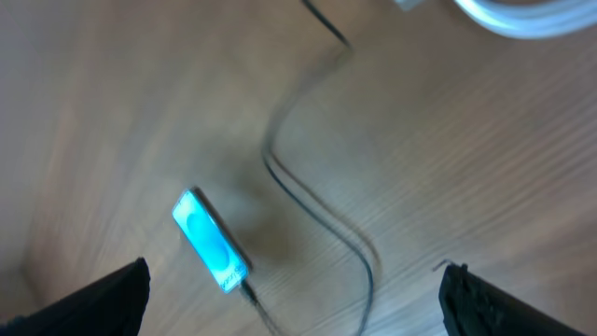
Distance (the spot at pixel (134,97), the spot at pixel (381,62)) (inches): 15.1
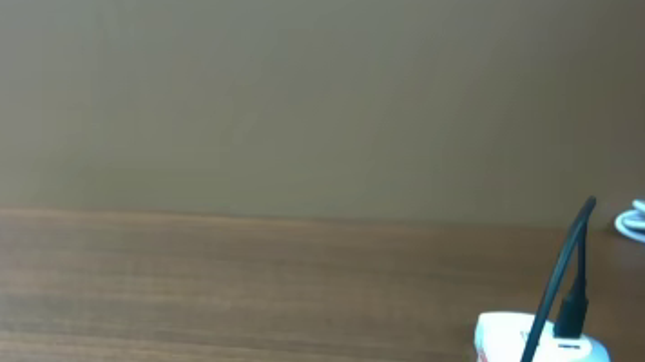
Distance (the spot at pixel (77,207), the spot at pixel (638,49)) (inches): 23.3
